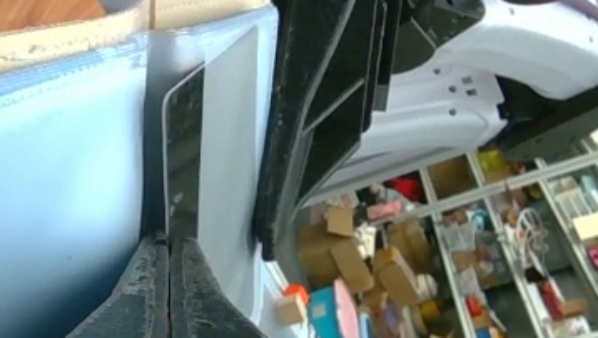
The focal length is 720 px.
Tell me how far into the scene the spot at (400, 221) sits, measured from the camera.
A. 254.4 centimeters
B. 544.6 centimeters
-> B.
Tell me how far into the scene the spot at (369, 66) sits, measured from the camera.
A. 25.2 centimeters
B. 78.3 centimeters
C. 14.3 centimeters
D. 44.4 centimeters
-> A.
Tell me how far into the scene the spot at (67, 215) sits, measured from the camera.
A. 11.5 centimeters
B. 25.4 centimeters
C. 17.1 centimeters
-> A.
Tell me how far into the scene the spot at (418, 81) sits, measured from the camera.
A. 12.1 centimeters
B. 5.7 centimeters
C. 54.4 centimeters
D. 25.7 centimeters
-> C.
Tell me how far into the scene the spot at (121, 138) sits, measured from the camera.
A. 12.7 centimeters
B. 25.2 centimeters
-> A.
